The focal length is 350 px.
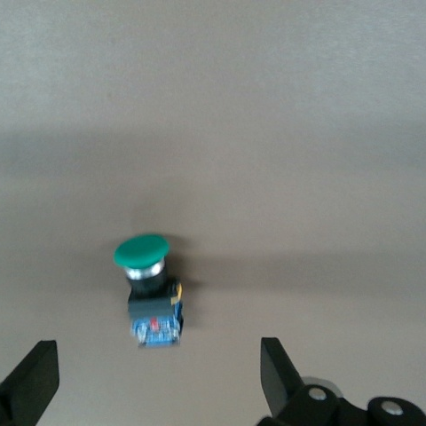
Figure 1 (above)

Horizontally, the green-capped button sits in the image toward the left.
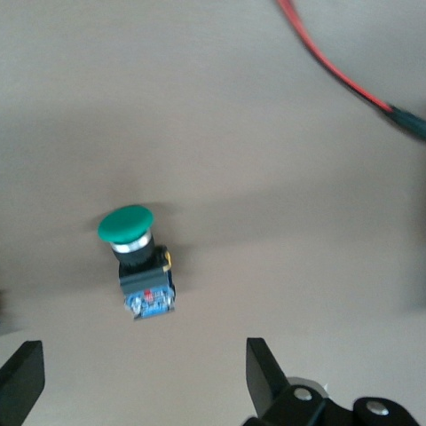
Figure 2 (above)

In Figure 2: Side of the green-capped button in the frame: left.
